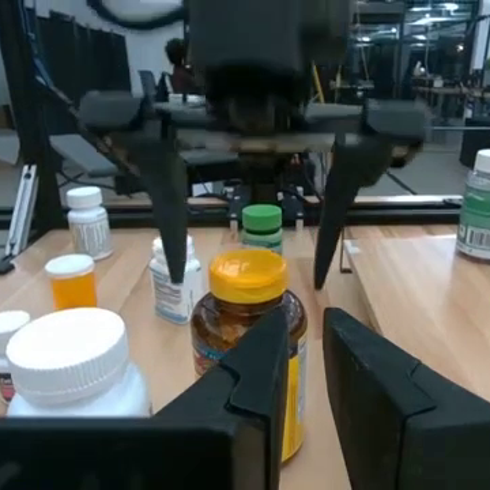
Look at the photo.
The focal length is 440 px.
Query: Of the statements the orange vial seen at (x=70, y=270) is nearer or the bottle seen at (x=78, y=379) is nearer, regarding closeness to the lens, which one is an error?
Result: the orange vial is nearer
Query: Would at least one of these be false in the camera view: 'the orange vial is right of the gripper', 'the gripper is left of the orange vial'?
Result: yes
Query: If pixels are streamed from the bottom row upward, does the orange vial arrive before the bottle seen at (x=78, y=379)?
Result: no
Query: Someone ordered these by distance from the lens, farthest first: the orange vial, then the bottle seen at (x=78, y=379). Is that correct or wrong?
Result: correct
